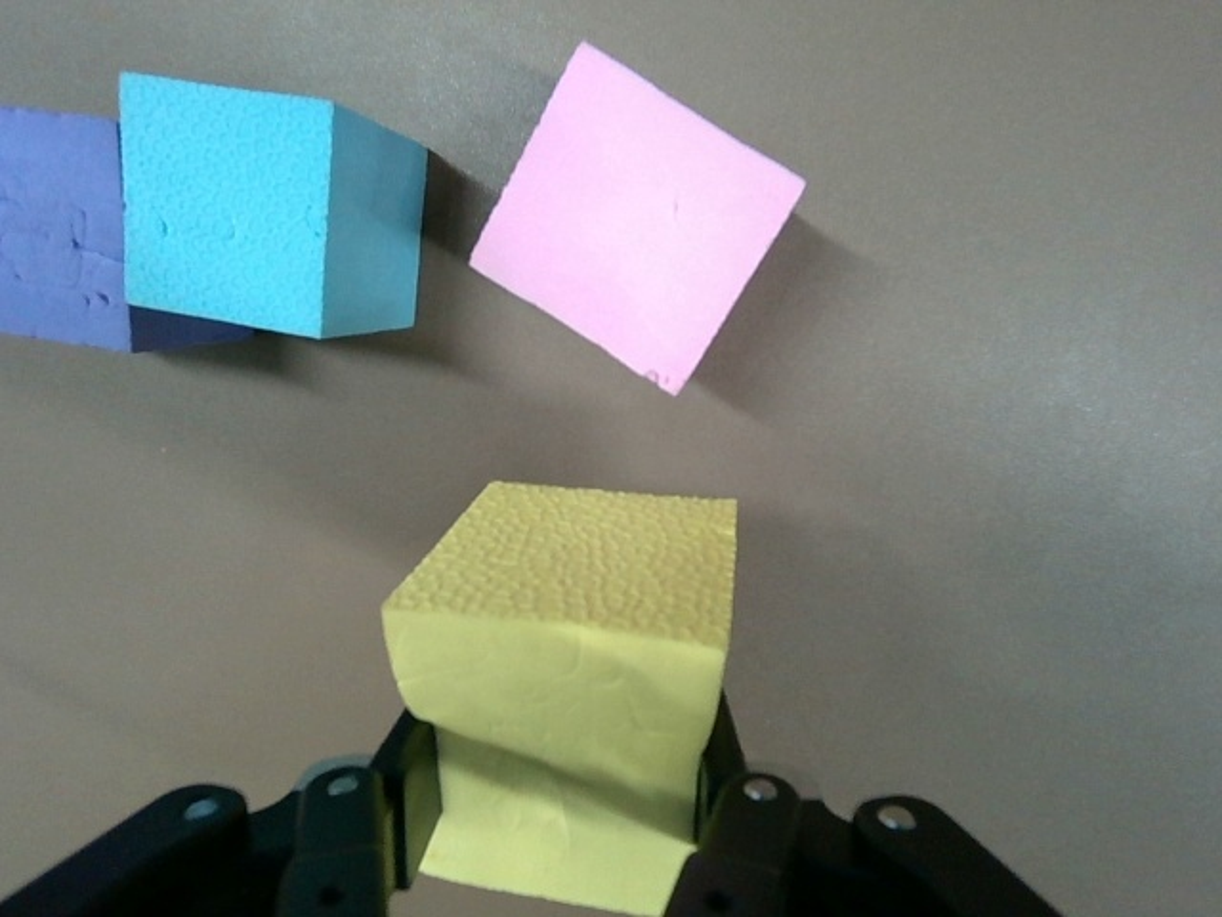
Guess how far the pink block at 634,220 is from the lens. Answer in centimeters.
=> Estimated at 18.1 cm.
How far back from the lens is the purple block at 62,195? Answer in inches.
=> Looks like 7.9 in.
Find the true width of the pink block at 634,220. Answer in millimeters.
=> I'd estimate 63 mm.
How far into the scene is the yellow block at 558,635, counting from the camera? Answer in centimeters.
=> That's 12.3 cm.
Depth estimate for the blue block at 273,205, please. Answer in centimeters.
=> Roughly 19.0 cm from the viewpoint.
